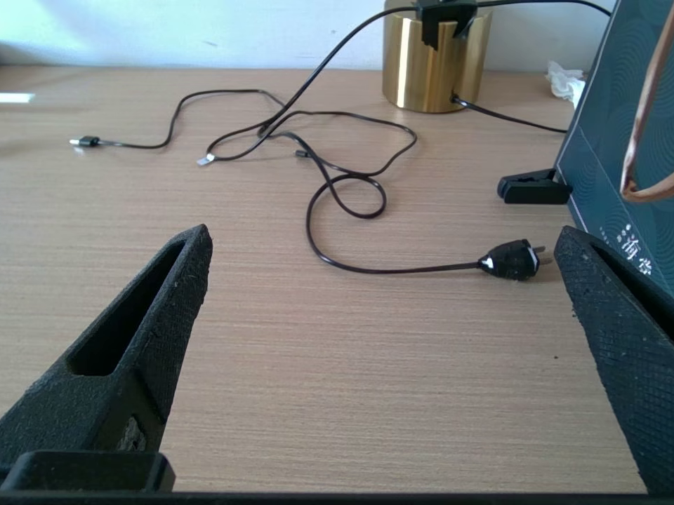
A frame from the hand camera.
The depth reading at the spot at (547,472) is 25.5 centimeters.
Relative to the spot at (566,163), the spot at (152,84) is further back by 18.6 centimeters.
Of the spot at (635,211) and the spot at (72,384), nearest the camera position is the spot at (72,384).
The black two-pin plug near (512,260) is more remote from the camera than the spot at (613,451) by 8.4 centimeters.
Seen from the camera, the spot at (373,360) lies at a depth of 31.0 centimeters.
